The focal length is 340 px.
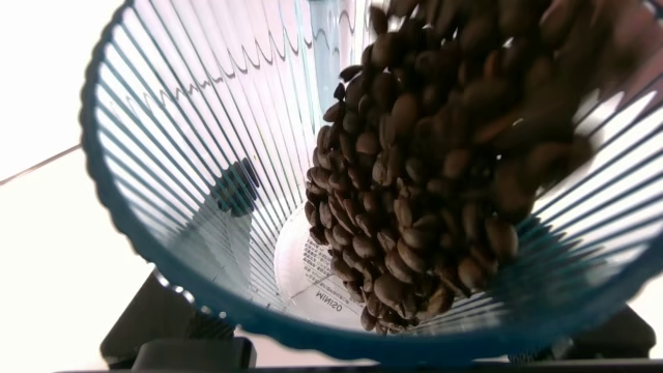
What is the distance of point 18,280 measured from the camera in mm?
245

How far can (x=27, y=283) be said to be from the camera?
0.801 feet
